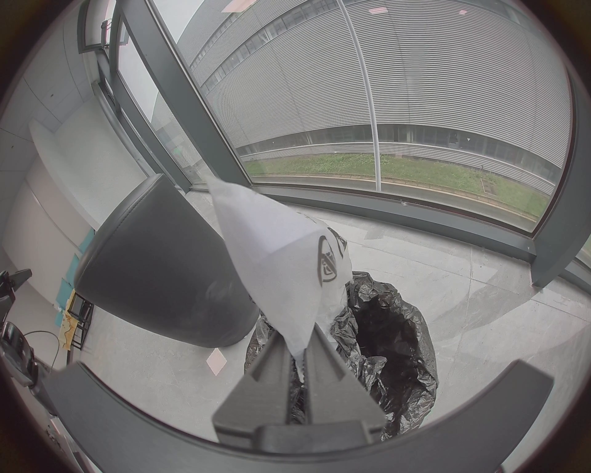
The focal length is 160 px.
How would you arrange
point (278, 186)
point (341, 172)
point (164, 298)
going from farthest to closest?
1. point (278, 186)
2. point (341, 172)
3. point (164, 298)

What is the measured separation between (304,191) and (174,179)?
200.4 centimetres

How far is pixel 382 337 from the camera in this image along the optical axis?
17.8cm

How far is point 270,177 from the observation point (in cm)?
85.0

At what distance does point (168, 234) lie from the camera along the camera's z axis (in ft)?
0.74

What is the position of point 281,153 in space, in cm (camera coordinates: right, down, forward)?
(-6.2, -36.8, 66.0)

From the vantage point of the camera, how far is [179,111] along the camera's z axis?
0.55 meters

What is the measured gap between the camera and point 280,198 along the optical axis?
2.689ft

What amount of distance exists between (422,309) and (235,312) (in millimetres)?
477

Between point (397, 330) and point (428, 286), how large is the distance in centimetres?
30.6

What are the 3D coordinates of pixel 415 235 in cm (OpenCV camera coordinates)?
(39.8, -0.2, 45.5)

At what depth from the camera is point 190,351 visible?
0.43 meters

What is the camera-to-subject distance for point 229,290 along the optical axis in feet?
1.13

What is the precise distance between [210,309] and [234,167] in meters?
0.84

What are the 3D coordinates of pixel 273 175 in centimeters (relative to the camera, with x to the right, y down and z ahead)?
(-11.5, -32.5, 81.1)

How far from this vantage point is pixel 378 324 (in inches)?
7.04

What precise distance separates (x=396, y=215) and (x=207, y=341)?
2.216 ft

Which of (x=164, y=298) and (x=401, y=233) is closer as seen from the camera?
(x=164, y=298)

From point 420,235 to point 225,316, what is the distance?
0.62 metres

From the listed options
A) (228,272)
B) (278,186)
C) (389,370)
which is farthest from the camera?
(278,186)

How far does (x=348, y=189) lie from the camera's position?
23.92 inches

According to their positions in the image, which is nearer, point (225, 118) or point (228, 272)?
point (228, 272)

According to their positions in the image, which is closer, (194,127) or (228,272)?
(228,272)
